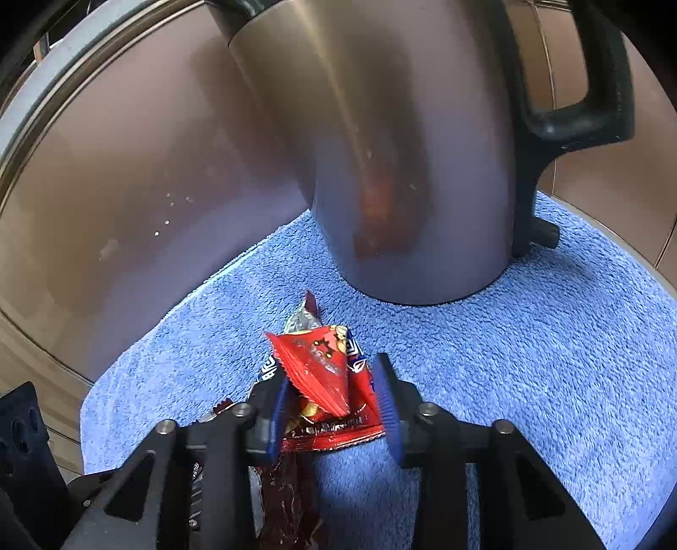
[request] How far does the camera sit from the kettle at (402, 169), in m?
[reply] 0.096 metres
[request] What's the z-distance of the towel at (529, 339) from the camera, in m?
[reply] 0.106 metres
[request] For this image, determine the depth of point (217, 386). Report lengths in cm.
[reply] 16.6 centimetres
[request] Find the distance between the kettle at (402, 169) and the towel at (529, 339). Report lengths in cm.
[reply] 10.5 centimetres
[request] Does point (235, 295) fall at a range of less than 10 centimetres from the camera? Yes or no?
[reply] no
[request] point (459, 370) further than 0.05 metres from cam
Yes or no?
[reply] yes
